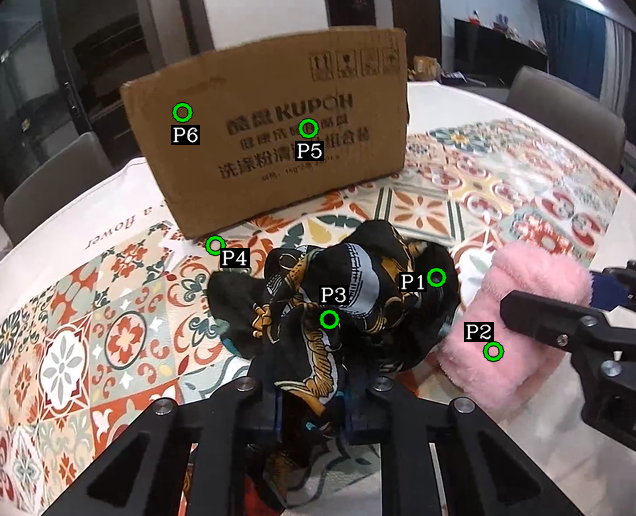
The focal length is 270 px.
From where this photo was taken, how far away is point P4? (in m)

It's about 0.228 m away.

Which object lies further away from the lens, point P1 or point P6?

That would be point P6.

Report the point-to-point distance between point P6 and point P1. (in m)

approx 0.189 m

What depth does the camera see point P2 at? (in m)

Approximately 0.099 m.

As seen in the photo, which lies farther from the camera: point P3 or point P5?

Probably point P5.

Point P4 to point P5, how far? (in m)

I'd say 0.127 m.

